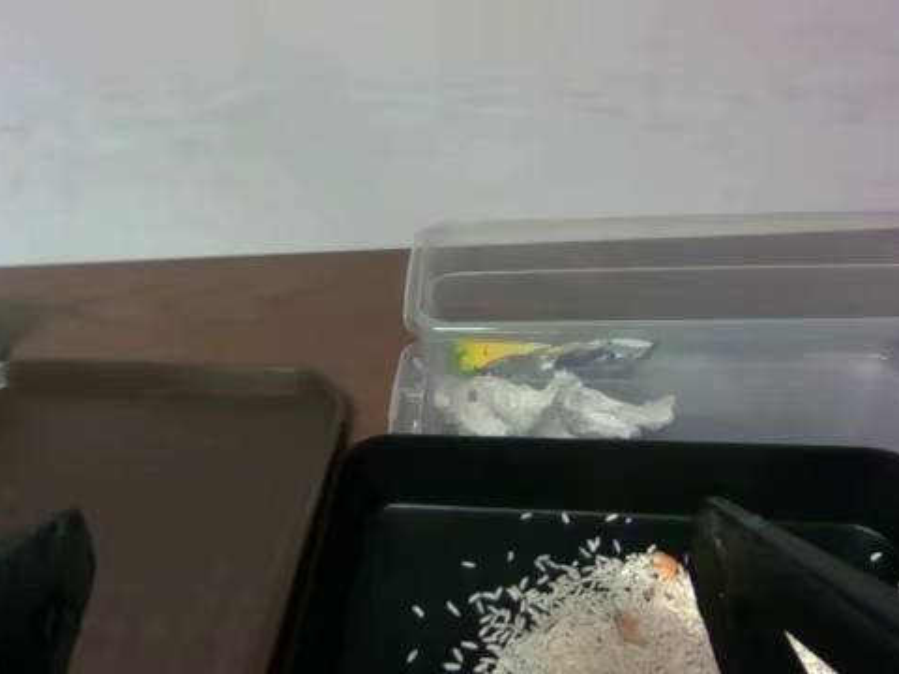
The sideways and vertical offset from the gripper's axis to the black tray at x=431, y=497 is 0.03 m right and 0.14 m down.
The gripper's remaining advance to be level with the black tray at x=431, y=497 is 0.18 m.
